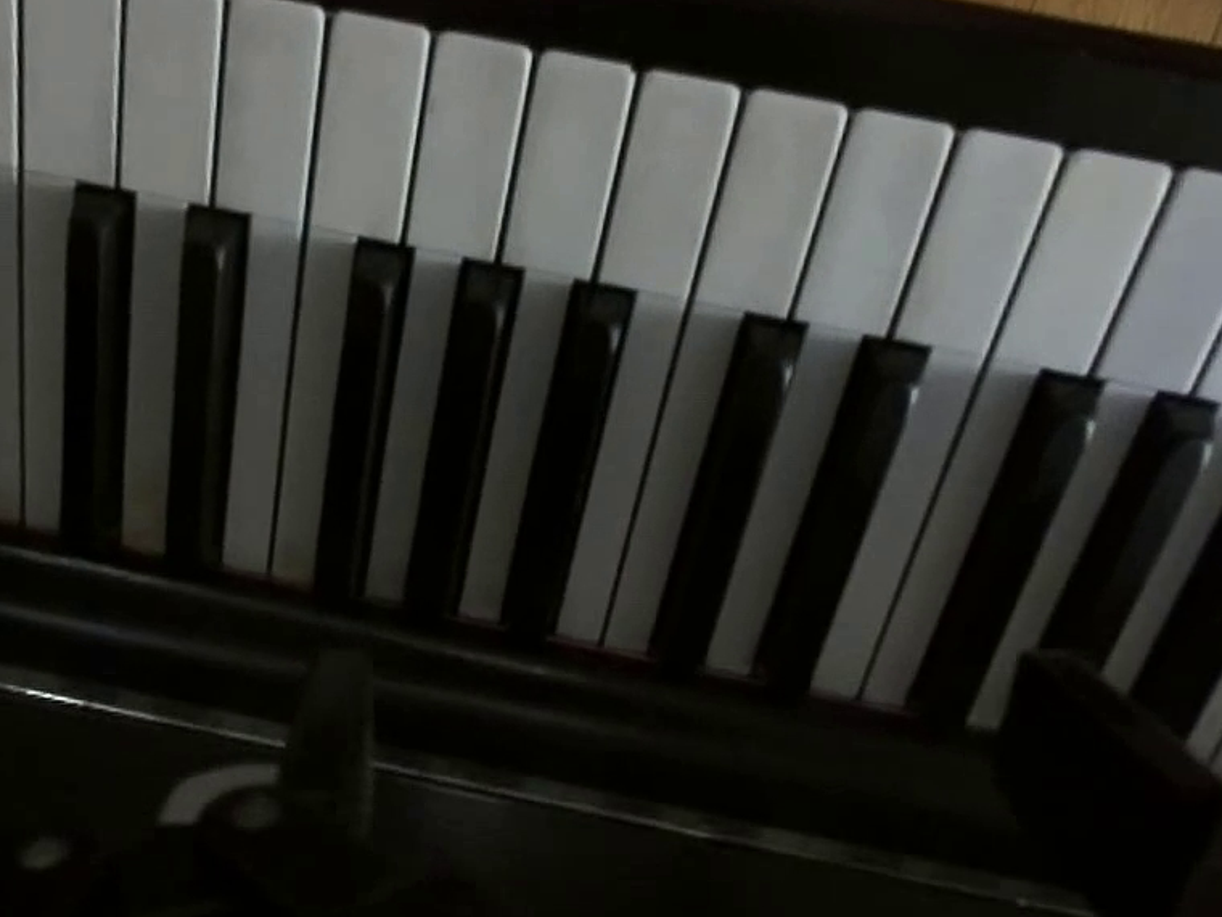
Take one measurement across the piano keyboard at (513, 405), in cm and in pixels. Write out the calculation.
Actual size ≈ 14.3 cm
Edge pixels: (471, 622), (582, 55)
Size in pixels = √((582 − 471)² + (622 − 55)²) = 578 px
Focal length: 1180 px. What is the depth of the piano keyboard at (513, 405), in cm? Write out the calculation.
Distance = focal length × actual size ÷ size in pixels = 1180 × 14.3 ÷ 578 = 29.2 cm
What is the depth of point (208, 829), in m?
0.11
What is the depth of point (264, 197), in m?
0.28
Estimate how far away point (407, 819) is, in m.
0.30
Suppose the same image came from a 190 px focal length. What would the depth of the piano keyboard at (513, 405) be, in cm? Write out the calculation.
Distance = focal length × actual size ÷ size in pixels = 190 × 14.3 ÷ 578 = 4.7 cm
